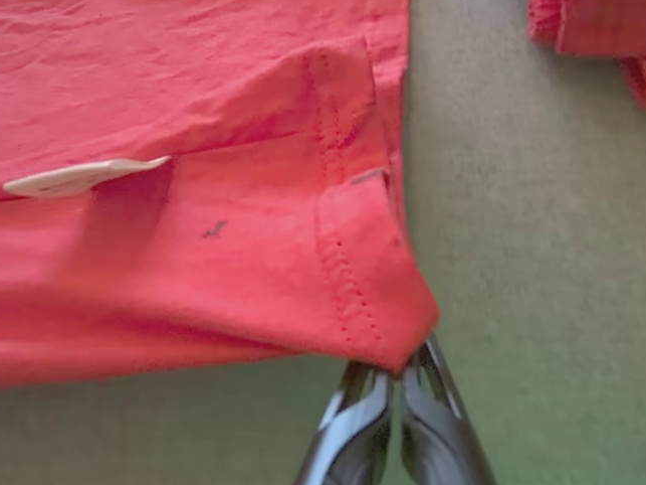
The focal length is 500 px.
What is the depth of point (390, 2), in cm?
20.2
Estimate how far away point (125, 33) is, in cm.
21.1
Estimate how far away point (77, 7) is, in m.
0.223
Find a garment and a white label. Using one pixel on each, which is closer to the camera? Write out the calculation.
Garment: at (47, 92), depth ≈ 19.7 cm
White label: at (81, 178), depth ≈ 16.3 cm
Depths: 16.3 < 19.7
Closer: white label
